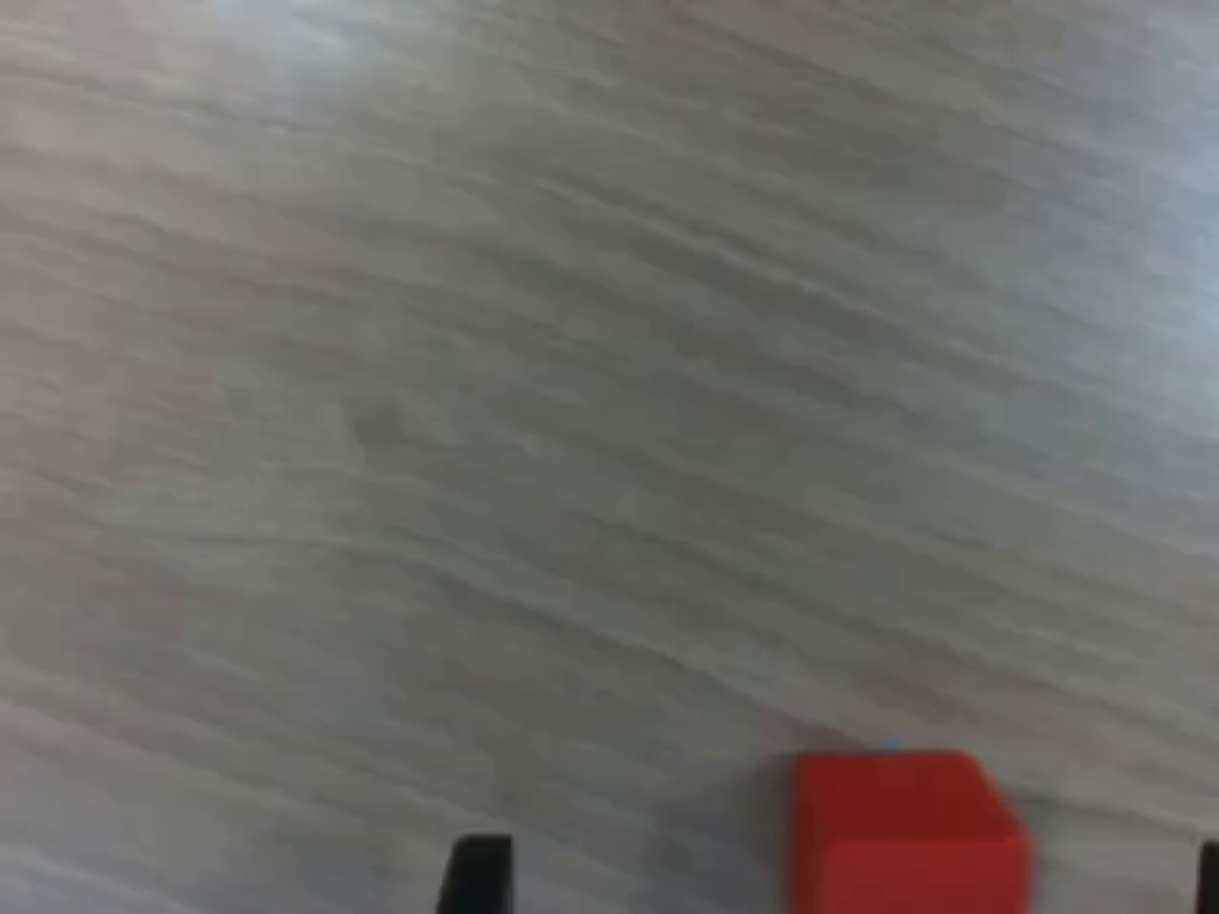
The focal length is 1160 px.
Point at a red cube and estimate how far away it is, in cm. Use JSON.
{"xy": [905, 831], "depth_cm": 14.5}
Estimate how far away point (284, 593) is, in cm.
16.5
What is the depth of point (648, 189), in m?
0.156
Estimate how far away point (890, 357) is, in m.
0.160
